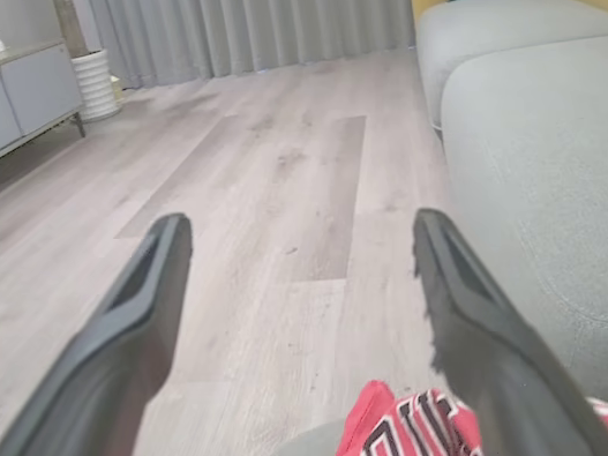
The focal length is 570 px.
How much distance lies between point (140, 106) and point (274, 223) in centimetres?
203.0

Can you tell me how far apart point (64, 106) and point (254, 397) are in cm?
219.6

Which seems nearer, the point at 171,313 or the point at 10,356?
the point at 171,313

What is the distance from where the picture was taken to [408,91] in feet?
8.337

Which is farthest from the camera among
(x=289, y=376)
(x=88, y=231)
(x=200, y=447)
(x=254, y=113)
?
(x=254, y=113)

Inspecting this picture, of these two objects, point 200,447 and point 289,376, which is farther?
point 289,376

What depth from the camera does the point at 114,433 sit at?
0.236ft

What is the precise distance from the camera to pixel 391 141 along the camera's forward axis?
1.992 meters

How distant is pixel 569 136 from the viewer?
821mm

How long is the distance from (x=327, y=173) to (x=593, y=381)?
4.424 ft

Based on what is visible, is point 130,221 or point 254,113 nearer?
point 130,221

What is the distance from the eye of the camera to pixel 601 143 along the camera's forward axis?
2.527ft

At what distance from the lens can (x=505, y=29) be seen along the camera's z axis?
161.4 cm

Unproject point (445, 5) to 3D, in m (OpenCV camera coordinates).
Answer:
(0.600, -0.943, 2.315)

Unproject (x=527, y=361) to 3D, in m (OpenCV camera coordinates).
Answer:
(0.028, 0.016, 0.071)

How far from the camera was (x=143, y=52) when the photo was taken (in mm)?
3712

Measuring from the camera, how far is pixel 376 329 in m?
1.089

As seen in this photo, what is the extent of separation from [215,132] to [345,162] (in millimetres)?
861

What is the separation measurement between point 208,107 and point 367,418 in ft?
9.046

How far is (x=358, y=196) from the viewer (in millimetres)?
1633

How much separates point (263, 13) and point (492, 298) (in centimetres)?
369.0

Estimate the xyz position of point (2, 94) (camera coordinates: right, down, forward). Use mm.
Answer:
(-1256, -558, 2279)

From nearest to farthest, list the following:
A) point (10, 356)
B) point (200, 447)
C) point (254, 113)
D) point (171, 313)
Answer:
point (171, 313), point (200, 447), point (10, 356), point (254, 113)
